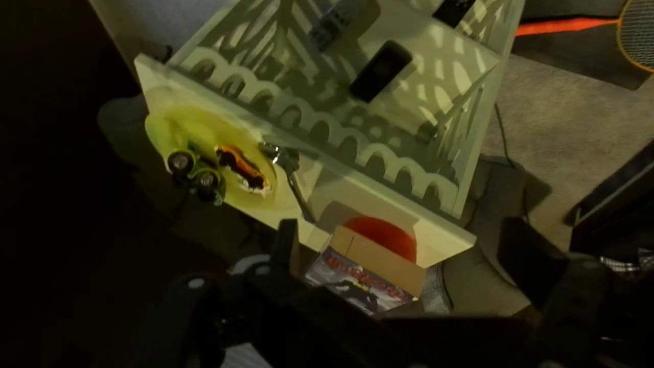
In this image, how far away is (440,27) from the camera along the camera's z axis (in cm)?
58.9

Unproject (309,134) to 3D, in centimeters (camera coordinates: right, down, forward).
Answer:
(-2.4, -6.3, 45.5)

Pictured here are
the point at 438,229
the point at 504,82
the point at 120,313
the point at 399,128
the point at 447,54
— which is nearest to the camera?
the point at 438,229

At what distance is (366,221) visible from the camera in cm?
45.4

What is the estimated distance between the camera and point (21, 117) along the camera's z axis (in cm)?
177.1

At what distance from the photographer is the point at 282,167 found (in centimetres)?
45.3

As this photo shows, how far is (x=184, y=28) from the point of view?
1.965 m

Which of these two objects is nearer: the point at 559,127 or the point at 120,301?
the point at 559,127

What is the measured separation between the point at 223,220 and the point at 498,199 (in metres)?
1.599

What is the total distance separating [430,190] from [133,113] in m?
1.793

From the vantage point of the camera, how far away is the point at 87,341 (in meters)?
1.908

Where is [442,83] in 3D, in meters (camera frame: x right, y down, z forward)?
(0.201, -0.184, 0.671)

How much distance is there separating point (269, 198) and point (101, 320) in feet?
6.448

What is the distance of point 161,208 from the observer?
239.7cm

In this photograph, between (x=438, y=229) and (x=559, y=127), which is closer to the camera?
(x=438, y=229)

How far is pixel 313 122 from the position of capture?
467mm

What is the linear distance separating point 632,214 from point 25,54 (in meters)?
2.653
